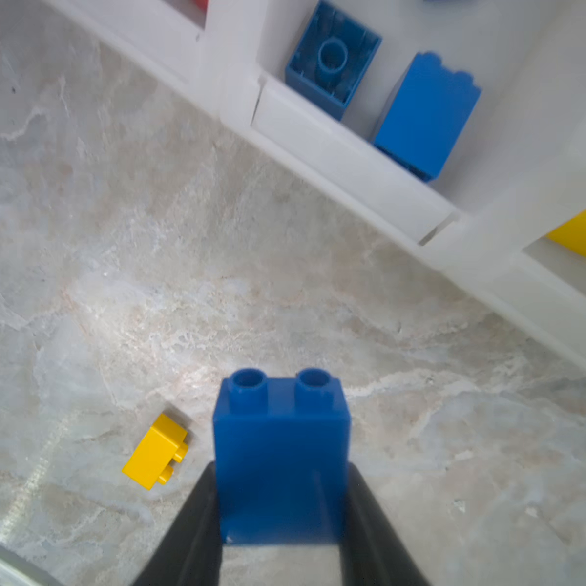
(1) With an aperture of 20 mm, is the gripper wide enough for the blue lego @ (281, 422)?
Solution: Nope.
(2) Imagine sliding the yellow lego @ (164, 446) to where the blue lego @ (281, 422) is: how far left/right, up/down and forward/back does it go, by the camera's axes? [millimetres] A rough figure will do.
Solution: Right: 65 mm, up: 52 mm, back: 108 mm.
